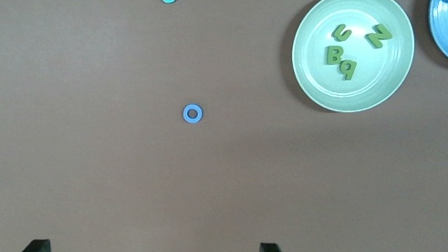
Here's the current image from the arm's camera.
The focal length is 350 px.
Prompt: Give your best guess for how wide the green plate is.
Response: 19.8 centimeters.

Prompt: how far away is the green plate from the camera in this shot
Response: 58.7 centimeters.

